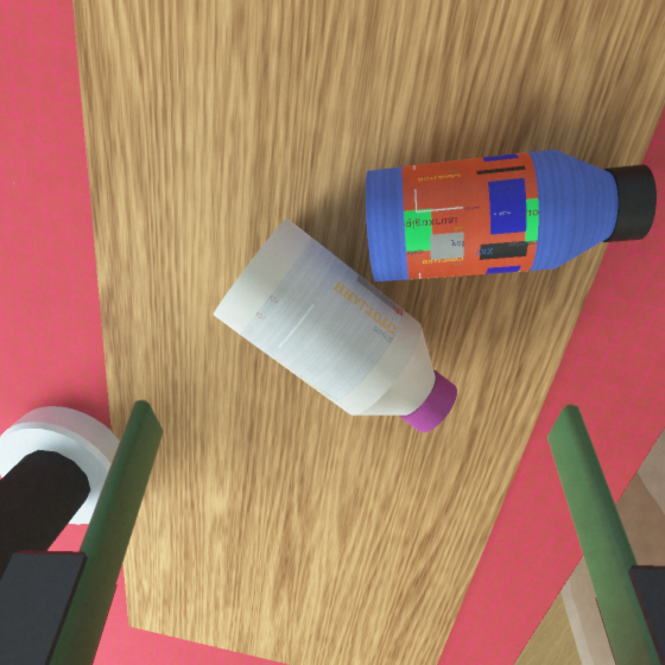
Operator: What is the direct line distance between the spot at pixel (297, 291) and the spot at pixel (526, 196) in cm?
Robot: 9.8
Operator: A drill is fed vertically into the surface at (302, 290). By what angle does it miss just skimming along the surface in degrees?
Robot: 54
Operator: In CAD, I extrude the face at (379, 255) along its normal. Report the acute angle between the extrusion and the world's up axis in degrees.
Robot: 15
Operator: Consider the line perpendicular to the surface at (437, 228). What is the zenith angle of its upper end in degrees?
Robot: 7
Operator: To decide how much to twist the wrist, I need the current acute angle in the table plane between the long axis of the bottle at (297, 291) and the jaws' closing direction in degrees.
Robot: 38
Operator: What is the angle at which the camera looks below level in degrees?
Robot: 63
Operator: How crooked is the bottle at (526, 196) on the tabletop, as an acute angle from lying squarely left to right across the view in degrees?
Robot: 7
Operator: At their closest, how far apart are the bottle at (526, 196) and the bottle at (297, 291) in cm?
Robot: 0.4
